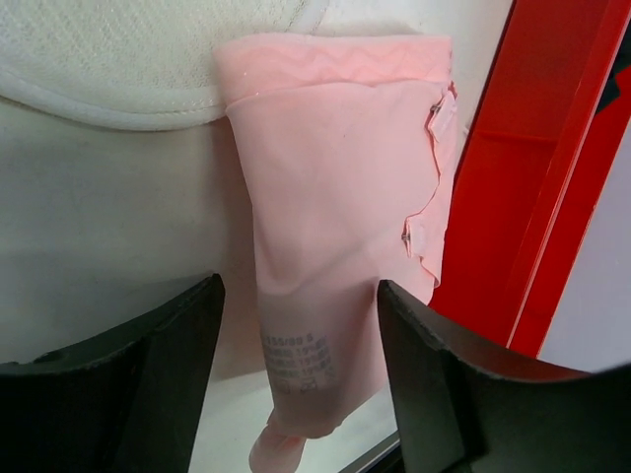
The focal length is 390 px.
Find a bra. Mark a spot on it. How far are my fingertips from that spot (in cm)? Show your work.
Where the fingertips would meet: at (298, 284), depth ≈ 14.9 cm
Bra: at (335, 177), depth ≈ 12.5 cm
Forward = object depth - fingertip depth = 12.5 - 14.9 = -2.4 cm
Right of the fingertips ≈ 1.3 cm
Down from the fingertips ≈ -3.7 cm
Distance = √(forward² + right² + down²) = √((-2.4)² + 1.3² + (-3.7)²) = 4.6 cm
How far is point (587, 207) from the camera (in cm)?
45.9
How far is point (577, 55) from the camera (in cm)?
24.9
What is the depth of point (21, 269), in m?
0.103
